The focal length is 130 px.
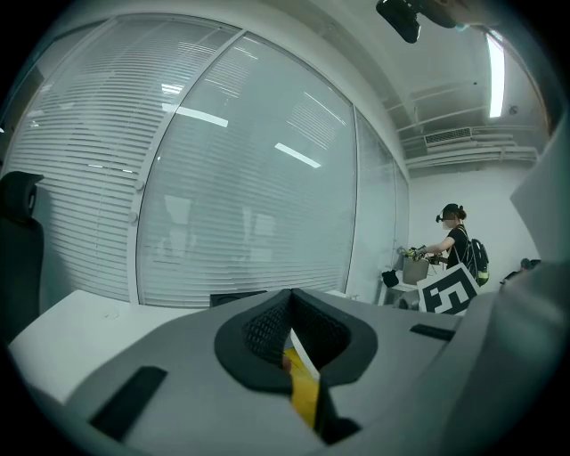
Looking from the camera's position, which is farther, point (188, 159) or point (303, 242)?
point (303, 242)

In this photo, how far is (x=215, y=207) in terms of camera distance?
41.6 cm

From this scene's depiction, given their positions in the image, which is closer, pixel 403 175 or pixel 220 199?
pixel 220 199

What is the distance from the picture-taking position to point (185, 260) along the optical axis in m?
0.368

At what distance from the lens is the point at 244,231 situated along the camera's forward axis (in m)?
0.474

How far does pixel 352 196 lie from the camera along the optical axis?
825mm

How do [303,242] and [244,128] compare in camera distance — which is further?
[303,242]

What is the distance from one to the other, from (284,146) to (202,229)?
0.477 m

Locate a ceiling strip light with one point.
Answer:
(496, 71)

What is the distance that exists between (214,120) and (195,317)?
1.942 ft

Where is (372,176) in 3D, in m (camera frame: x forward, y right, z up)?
(1.022, 0.758, 0.440)

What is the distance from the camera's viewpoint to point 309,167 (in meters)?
0.625

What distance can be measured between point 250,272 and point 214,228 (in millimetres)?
213

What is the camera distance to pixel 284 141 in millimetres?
546

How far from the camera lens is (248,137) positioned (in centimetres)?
46.2

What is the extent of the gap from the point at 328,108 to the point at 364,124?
0.607 meters

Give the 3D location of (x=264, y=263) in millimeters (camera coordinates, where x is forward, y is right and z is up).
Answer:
(518, -88, -145)

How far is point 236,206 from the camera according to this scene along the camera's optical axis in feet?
1.495
